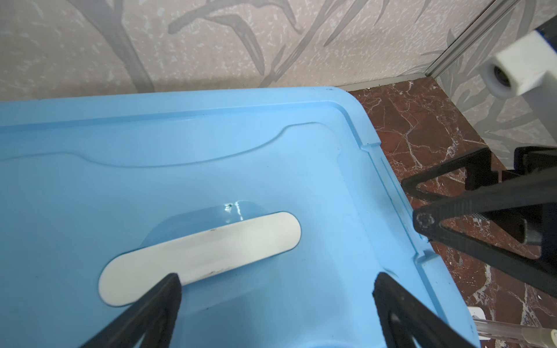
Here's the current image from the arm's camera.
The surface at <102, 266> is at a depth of 11 centimeters.
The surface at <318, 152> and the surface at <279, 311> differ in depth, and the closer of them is the surface at <279, 311>.
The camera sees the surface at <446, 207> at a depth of 12 centimeters.
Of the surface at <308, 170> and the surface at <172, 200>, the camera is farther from the surface at <308, 170>.
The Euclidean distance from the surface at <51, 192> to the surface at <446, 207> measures 24 centimeters.
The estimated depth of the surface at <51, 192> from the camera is 11 centimeters.
